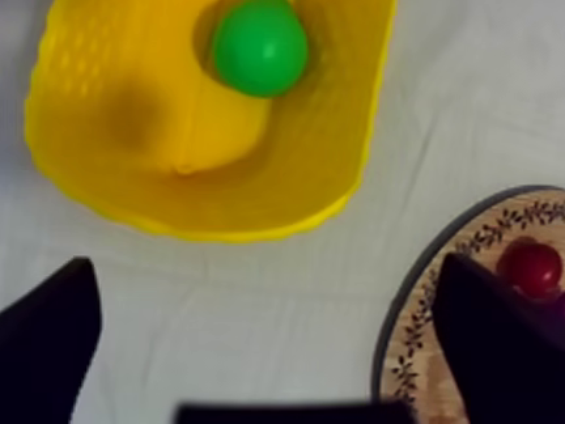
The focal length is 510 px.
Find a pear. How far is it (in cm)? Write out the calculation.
Location: (260, 46)
Opposite edges: (230, 8), (293, 85)
Span in pixels = √((293 - 230)² + (85 - 8)²) = 99 px
True span ≈ 6.8 cm
Depth = focal length · true span / span in pixels = 510 · 6.8 / 99 = 35.0 cm
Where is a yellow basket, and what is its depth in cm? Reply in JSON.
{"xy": [84, 104], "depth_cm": 31.8}
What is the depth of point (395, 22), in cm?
39.9
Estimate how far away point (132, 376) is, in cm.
38.2
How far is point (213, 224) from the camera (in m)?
0.28
